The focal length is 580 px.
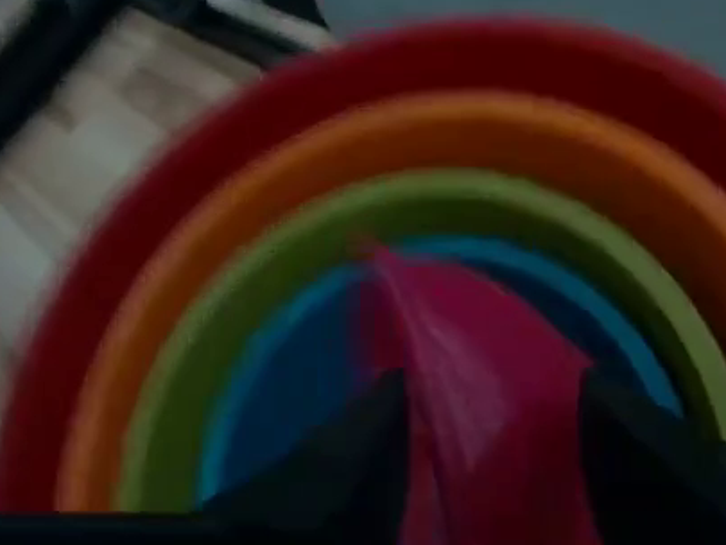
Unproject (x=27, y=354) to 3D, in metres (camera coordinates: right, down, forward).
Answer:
(-0.120, 0.030, 0.224)

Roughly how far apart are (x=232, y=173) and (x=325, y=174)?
0.04 meters

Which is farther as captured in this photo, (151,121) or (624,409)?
(151,121)

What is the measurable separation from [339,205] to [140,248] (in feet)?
0.27

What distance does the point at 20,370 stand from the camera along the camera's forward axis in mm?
222

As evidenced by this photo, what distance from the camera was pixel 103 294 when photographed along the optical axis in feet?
0.77

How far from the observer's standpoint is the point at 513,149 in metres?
0.20

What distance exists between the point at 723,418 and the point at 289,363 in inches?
5.78

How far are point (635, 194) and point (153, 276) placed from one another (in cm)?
16.9

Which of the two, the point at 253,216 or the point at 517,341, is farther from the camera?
the point at 253,216

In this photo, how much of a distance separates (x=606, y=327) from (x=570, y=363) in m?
0.06

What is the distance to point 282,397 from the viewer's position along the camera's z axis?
22.3 cm

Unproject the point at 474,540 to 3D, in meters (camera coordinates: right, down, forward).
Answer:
(0.020, 0.049, 0.102)

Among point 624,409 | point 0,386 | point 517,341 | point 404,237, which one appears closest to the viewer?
point 624,409

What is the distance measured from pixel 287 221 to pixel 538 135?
3.80 inches

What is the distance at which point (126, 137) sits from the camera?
17.46 inches

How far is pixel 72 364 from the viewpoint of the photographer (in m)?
0.23

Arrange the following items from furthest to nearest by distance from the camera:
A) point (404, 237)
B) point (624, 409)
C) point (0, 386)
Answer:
point (0, 386) → point (404, 237) → point (624, 409)

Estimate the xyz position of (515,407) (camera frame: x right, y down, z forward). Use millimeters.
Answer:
(28, 25, 102)

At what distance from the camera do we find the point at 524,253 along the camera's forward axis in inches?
7.37

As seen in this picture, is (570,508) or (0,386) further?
(0,386)

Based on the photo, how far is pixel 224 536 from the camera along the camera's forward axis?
0.114 ft

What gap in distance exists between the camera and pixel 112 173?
43.3cm
